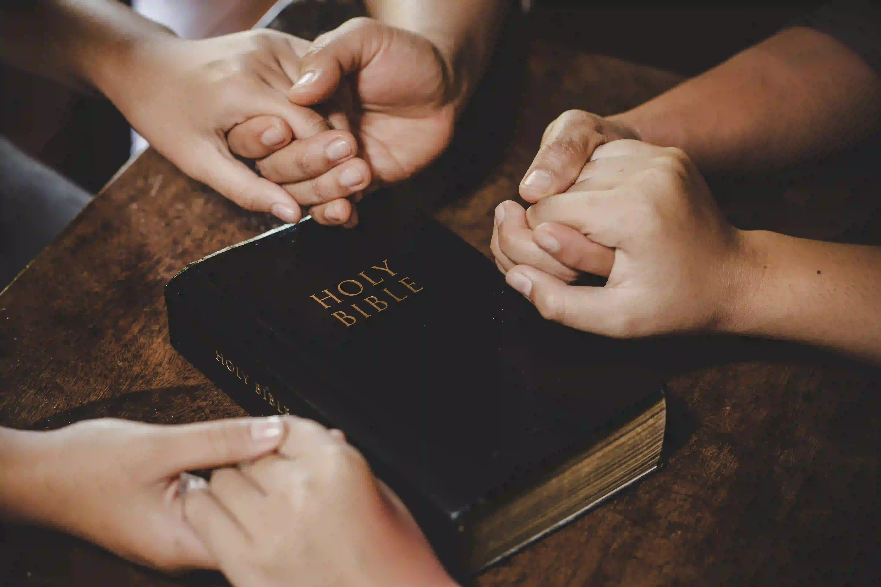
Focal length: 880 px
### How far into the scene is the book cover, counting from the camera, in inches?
~15.1 inches

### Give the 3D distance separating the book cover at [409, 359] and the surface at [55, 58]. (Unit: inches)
~13.3 inches

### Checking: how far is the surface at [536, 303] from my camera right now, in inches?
~16.2 inches

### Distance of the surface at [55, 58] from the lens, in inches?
~21.8 inches

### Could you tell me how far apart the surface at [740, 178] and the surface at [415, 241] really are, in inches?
~9.5 inches

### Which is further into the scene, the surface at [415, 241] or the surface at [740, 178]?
the surface at [740, 178]

